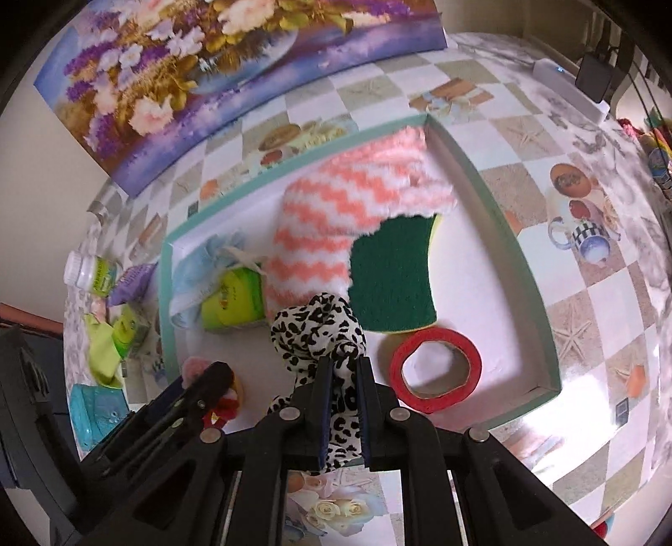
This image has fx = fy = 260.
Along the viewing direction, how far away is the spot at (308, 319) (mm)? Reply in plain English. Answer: That's 132 mm.
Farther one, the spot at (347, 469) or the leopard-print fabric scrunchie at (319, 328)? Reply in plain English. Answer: The spot at (347, 469), it's more distant.
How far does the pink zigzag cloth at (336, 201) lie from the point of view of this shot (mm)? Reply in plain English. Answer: Around 132 mm.
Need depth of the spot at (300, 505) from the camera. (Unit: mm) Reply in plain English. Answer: Around 161 mm.
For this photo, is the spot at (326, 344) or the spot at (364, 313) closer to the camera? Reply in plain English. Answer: The spot at (326, 344), it seems.
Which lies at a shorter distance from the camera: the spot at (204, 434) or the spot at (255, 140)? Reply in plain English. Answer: The spot at (204, 434).
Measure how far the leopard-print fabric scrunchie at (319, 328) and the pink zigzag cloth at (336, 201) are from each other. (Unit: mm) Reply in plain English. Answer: 67 mm
